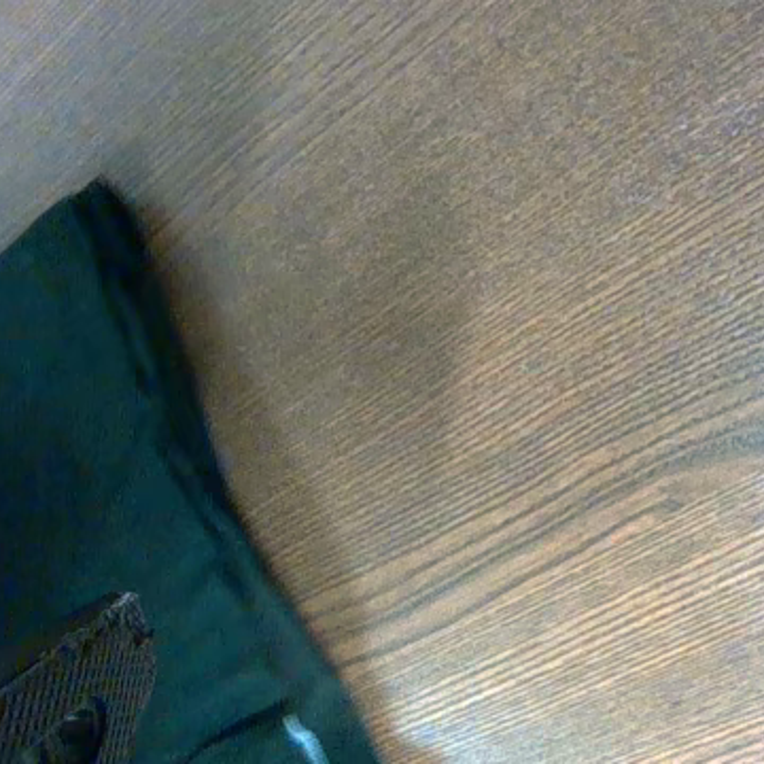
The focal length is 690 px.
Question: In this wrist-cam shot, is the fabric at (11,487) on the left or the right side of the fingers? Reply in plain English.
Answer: I'm going with left.

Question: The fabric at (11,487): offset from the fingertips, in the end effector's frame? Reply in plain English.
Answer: You'd move 8.1 inches left, 3.9 inches down and 7.2 inches forward.

